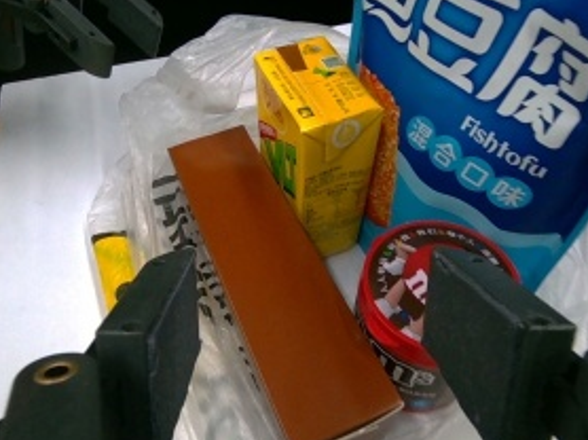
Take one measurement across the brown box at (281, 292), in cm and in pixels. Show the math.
Actual span: about 4.7 cm
Edges: (233, 313), (328, 273)
Apparent span = sqrt((328 - 233)^2 + (313 - 273)^2) = 103 px
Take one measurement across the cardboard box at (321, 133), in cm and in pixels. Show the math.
Actual span: about 11.6 cm
Edges: (314, 39), (330, 252)
Apparent span = sqrt((330 - 314)^2 + (252 - 39)^2) = 214 px
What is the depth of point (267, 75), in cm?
21.9
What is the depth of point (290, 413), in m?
0.177
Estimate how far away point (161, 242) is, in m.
0.268
